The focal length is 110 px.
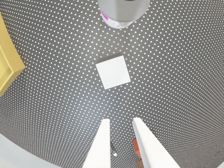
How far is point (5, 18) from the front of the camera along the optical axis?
0.517ft

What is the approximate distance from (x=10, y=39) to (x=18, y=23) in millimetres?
42

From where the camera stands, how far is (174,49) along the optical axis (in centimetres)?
20.3

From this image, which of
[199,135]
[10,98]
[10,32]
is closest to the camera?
[10,32]

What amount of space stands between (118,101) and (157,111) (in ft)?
0.333

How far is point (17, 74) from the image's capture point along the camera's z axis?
0.196 metres

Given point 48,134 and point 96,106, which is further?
point 48,134

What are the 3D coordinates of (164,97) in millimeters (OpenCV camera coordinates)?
(120, 30, 241)

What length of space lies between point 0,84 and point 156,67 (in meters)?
0.402

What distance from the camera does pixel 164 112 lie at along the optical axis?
0.257m

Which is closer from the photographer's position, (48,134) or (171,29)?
(171,29)

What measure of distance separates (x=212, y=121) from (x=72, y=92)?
476 mm

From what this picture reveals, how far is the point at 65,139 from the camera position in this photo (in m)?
0.283

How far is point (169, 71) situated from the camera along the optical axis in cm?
21.9

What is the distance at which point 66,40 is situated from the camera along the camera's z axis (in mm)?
192

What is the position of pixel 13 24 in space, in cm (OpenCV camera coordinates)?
(-22.6, -13.6, 16.7)

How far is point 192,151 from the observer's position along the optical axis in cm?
34.9
